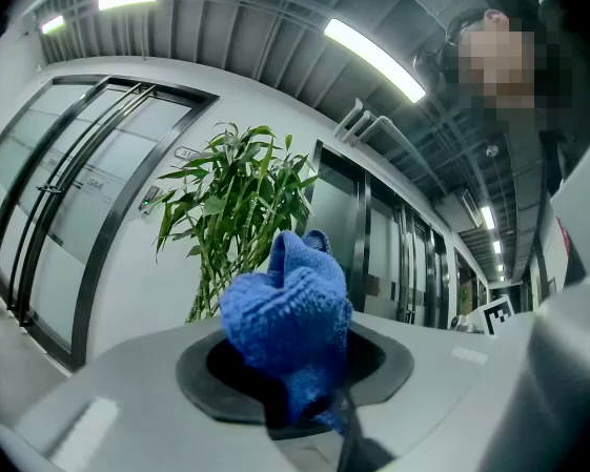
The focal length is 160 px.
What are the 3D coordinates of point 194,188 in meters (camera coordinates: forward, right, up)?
(0.937, -0.684, 0.319)

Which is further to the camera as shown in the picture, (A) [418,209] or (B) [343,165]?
(A) [418,209]

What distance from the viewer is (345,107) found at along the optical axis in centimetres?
168.0

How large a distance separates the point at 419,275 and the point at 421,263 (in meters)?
0.23

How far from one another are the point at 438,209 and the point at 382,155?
1652mm

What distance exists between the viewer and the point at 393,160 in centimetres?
216.5

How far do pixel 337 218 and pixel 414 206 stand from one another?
1.68 m

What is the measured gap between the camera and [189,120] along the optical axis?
1.00 m

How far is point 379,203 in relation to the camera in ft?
6.15

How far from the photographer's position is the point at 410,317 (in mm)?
1513

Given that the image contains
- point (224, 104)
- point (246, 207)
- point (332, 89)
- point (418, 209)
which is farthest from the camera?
point (418, 209)

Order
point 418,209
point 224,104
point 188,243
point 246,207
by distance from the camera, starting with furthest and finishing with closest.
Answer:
1. point 418,209
2. point 224,104
3. point 188,243
4. point 246,207

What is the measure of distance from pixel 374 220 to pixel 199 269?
1.77 metres

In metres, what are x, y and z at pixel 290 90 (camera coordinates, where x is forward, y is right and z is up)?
(1.624, -0.042, 1.900)

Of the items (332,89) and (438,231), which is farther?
(438,231)

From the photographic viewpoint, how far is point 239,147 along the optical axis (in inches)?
20.20

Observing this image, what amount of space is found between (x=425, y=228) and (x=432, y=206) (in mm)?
727

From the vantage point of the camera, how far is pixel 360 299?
1233mm

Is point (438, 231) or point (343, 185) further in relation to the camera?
point (438, 231)

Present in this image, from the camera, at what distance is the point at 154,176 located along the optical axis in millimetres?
829

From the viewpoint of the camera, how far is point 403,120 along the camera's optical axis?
5.092 ft

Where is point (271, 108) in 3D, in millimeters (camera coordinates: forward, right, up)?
(1446, -248, 1404)

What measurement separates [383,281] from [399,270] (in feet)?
1.15
